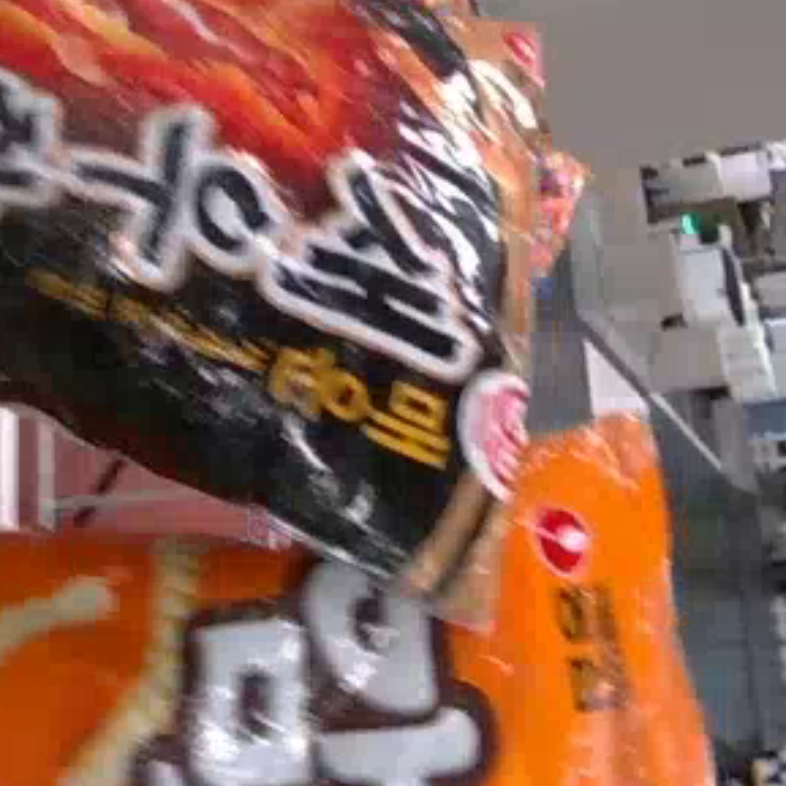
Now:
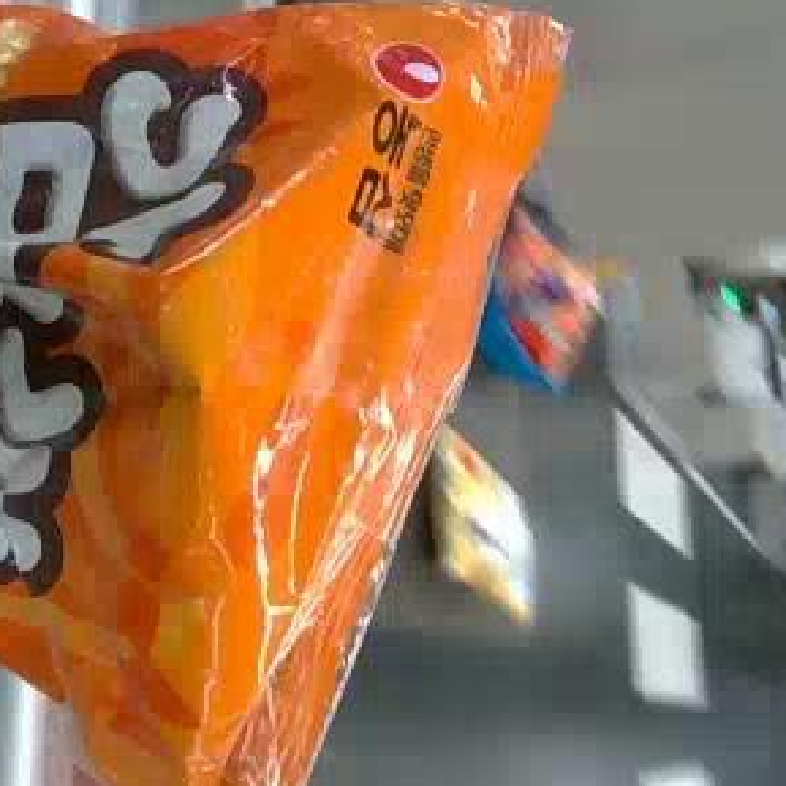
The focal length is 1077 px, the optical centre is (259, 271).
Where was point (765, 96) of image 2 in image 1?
out of view
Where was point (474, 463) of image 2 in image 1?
hidden
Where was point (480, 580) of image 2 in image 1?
hidden
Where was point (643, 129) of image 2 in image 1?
[618, 11]
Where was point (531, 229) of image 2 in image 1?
hidden
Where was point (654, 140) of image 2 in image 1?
[629, 23]
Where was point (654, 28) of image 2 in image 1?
out of view
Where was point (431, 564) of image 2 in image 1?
hidden
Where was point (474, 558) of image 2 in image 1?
hidden
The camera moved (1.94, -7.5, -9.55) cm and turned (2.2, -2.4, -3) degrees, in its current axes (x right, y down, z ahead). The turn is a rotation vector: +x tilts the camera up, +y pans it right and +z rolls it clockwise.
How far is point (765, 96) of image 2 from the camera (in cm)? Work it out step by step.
Match in image 1: out of view, so can't triangulate
Depth ≈ 159.8 cm
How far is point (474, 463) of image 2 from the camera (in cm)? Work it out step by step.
Match in image 1: hidden, so can't triangulate
Depth ≈ 129.6 cm
